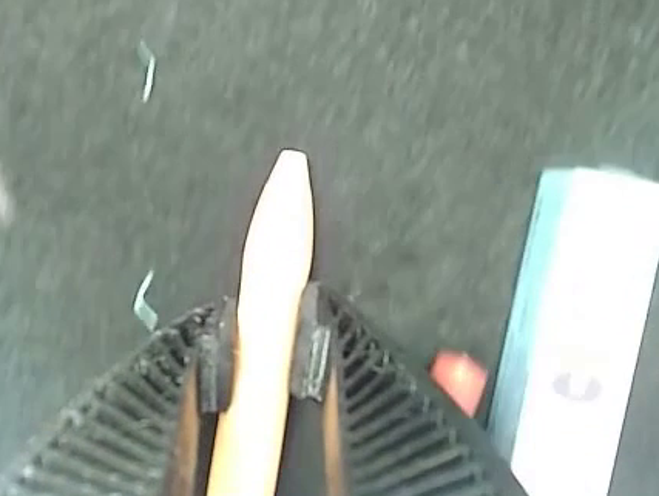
Estimate the distance that separates the orange pencil near <270, 257> and the point at <30, 257>. A rough figure will do. Tell me briefly.

5 centimetres or so.

Tell me the distance between the point at <136, 308> and the point at <278, 396>. A rough figure will do. Tell me briefly.

Estimated: 4 centimetres.

Tell me the distance from the viewpoint to the orange pencil near <270, 257>. A rough figure will do. Tell me briefly.

The orange pencil near <270, 257> sits about 13 centimetres away.

is the point at <102, 345> closer than 25 centimetres to the camera

yes

